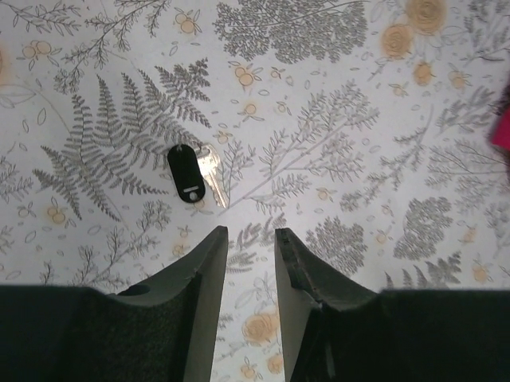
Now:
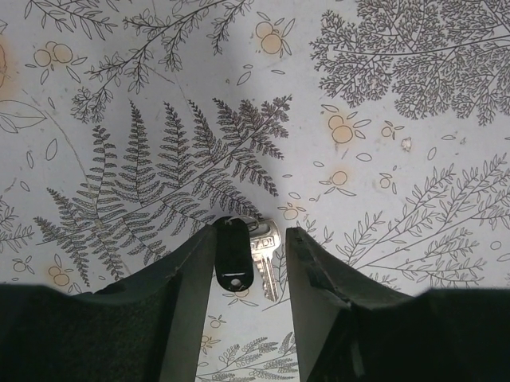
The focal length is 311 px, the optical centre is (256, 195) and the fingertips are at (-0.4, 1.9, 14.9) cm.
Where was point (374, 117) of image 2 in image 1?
[264, 65]
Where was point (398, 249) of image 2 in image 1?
[303, 154]
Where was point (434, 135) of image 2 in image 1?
[306, 73]
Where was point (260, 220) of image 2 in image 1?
[202, 147]
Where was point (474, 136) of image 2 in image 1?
[331, 70]
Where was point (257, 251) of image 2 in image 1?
[204, 169]
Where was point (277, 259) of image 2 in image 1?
[220, 174]
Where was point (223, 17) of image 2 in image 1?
[152, 13]
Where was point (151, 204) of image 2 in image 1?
[122, 146]
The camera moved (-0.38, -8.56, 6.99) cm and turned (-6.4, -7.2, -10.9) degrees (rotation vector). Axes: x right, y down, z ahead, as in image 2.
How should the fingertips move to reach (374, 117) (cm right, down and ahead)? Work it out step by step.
Same point in image 1: (264, 65)
Lens distortion: small
Corrected for the turn = (264, 65) rotated by (6.4, 7.2, 10.9) degrees = (335, 28)
Shift in y = 28 - 117 = -89 px
Pixels from centre = 28 - 195 = -167 px
Depth = (focal length * move down - pixels from centre * move ahead) / shift = (311 * (-8.56) - (-167) * 6.99) / (-89) = (-2662.16 - (-1167.33)) / (-89) = -1494.83 / (-89) = 16.8 cm
Right of the camera = (x - centre x) * depth / focal length = (374 - 256) * 16.8 / 311 = 6.4 cm
Down from the camera = (y - centre y) * depth / focal length = (117 - 195) * 16.8 / 311 = -4.2 cm
From the fingertips = (right, down, depth) - fingertips = (6.4, -4.2, 16.8) - (-0.4, 1.9, 14.9) = (6.8, -6.1, 1.9) cm
If I closed now, would that point be between the fingertips? no
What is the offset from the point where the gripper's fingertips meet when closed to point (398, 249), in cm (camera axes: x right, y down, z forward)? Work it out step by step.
Same point in image 1: (303, 154)
Lens distortion: small
Corrected for the turn = (303, 154) rotated by (6.4, 7.2, 10.9) degrees = (356, 130)
Shift in y = 130 - 249 = -119 px
Pixels from centre = 130 - 195 = -65 px
Depth = (focal length * move down - pixels from centre * move ahead) / shift = (311 * (-8.56) - (-65) * 6.99) / (-119) = (-2662.16 - (-454.35)) / (-119) = -2207.81 / (-119) = 18.6 cm
Right of the camera = (x - centre x) * depth / focal length = (398 - 256) * 18.6 / 311 = 8.5 cm
Down from the camera = (y - centre y) * depth / focal length = (249 - 195) * 18.6 / 311 = 3.2 cm
From the fingertips = (right, down, depth) - fingertips = (8.5, 3.2, 18.6) - (-0.4, 1.9, 14.9) = (8.9, 1.3, 3.7) cm
If I closed now, would that point be between the fingertips? no
